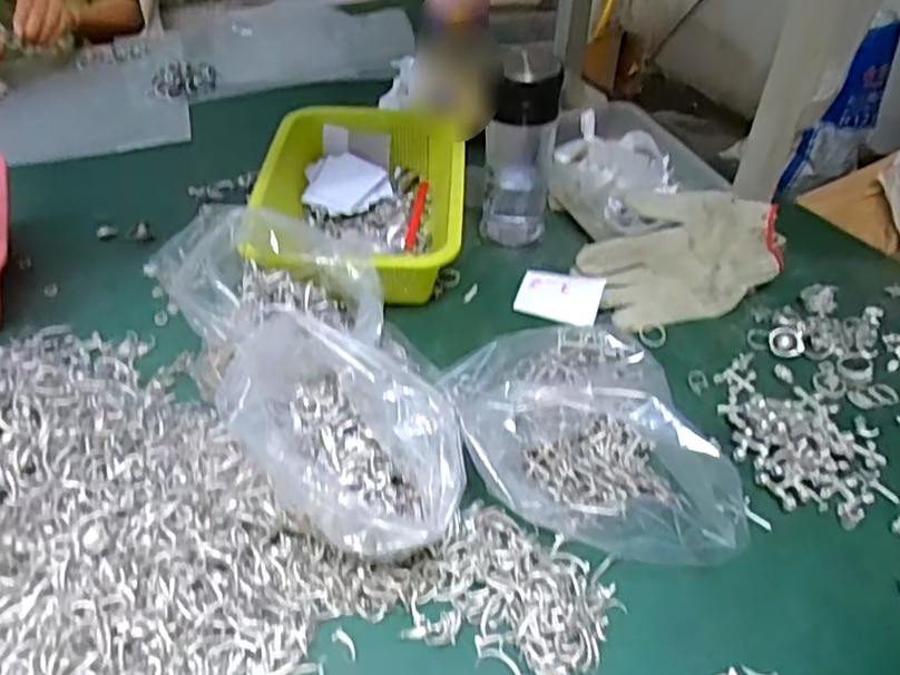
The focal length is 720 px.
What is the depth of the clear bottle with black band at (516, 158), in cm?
67.6
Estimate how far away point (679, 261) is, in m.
0.651
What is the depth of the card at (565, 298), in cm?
67.3
